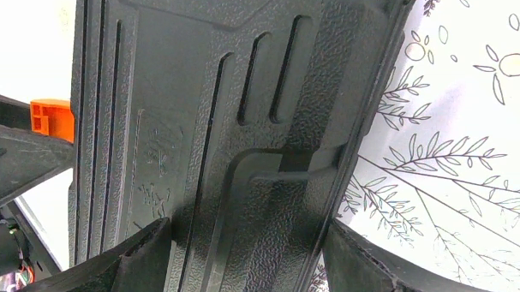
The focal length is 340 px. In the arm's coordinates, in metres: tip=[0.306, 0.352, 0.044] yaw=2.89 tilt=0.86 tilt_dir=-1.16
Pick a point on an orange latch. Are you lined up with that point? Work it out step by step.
Orange latch: at (52, 119)
Where the gripper would land, going straight down: (247, 224)
Error right in the picture: about -0.125 m
Error up in the picture: about 0.043 m
Picture right, in the arm's axes = (cos(yaw), sin(yaw)) = (cos(2.89), sin(2.89)) = (-0.969, 0.249)
Picture up, in the arm's axes = (-sin(yaw), cos(yaw)) = (-0.249, -0.969)
Move = error right * picture right + error up * picture up = -0.125 * (-0.969, 0.249) + 0.043 * (-0.249, -0.969) = (0.110, -0.073) m
Goal = tip + move = (0.306, 0.352) + (0.110, -0.073) = (0.416, 0.279) m
Distance to move = sqrt(0.110^2 + (-0.073)^2) = 0.132 m
Lined up (within 0.02 m)? 0.132 >= 0.02, so no
